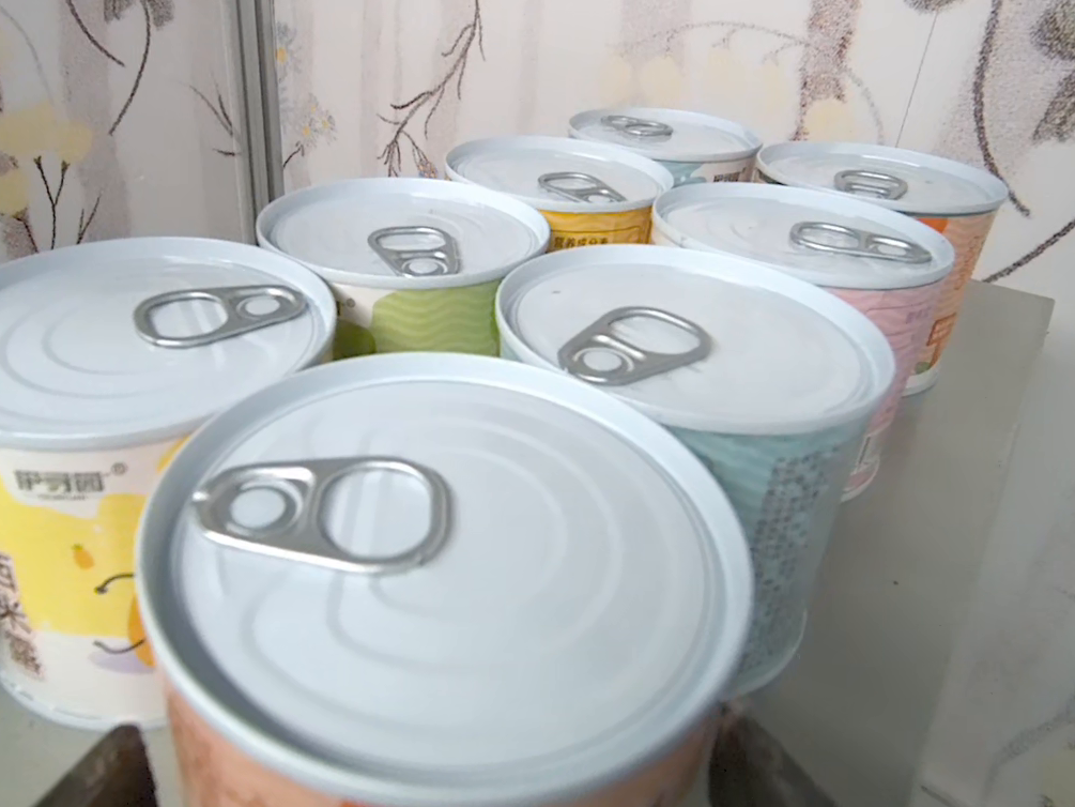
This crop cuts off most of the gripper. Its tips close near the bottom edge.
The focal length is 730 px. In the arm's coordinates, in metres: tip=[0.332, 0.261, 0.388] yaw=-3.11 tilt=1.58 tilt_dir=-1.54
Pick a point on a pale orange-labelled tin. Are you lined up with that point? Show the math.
Pale orange-labelled tin: pixel (444, 585)
Going straight down, the gripper lands at: (422, 770)
Gap right in the picture ≈ 0.002 m
Gap up in the picture ≈ 0.002 m
Picture right, in the arm's axes = (cos(yaw), sin(yaw)) = (cos(-3.11), sin(-3.11)) = (-1.000, -0.032)
Picture up, in the arm's axes = (-sin(yaw), cos(yaw)) = (0.032, -1.000)
Move = gap right × picture right + gap up × picture up = 0.002 × (-1.000, -0.032) + 0.002 × (0.032, -1.000) = (-0.002, -0.002) m
Goal = tip + move = (0.332, 0.261) + (-0.002, -0.002) = (0.330, 0.259) m
Length of the move = √((-0.002)² + (-0.002)²) = 0.003 m
Lined up (within 0.02 m)? 0.003 < 0.02, so yes
